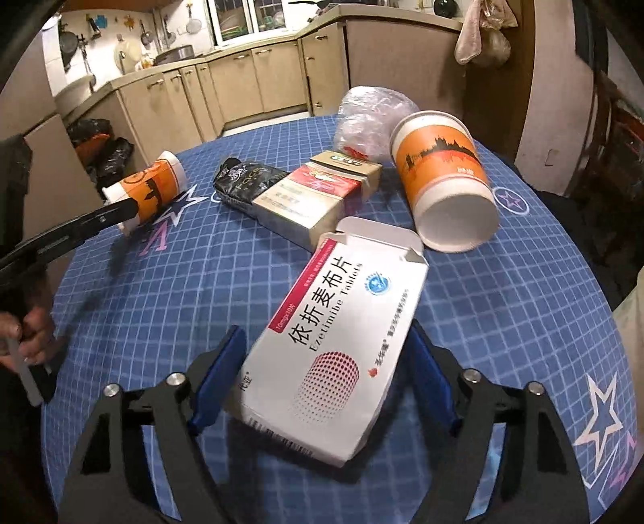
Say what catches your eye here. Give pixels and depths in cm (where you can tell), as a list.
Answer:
- white tablet box (334,343): 10.5 cm
- orange paper cup (443,181): 12.3 cm
- black crumpled packet (246,188): 18.2 cm
- crumpled clear plastic bag (368,117)
- round counter (169,306): 14.2 cm
- red-and-cream cigarette pack (318,198): 16.0 cm

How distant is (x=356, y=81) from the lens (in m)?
0.674

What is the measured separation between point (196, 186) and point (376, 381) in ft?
0.857

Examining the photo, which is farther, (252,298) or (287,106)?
(287,106)

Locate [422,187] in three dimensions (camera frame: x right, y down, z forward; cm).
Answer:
(5.8, -4.8, 13.4)

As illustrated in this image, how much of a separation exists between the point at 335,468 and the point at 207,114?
2.023m

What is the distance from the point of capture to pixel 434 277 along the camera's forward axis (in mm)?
137

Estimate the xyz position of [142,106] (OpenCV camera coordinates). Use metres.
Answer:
(-0.746, -0.657, 0.636)

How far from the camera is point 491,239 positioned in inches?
5.91

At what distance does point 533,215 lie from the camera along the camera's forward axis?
163 mm

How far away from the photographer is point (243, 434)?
0.305ft

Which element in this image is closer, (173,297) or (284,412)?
(284,412)

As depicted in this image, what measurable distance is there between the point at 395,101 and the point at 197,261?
218 mm

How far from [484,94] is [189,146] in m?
1.477

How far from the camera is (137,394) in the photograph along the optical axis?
0.058 metres

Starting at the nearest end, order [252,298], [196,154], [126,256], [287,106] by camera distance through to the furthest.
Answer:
[252,298] → [126,256] → [196,154] → [287,106]

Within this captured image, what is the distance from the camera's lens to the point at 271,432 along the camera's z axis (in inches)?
3.33

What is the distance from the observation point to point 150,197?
19.5 centimetres
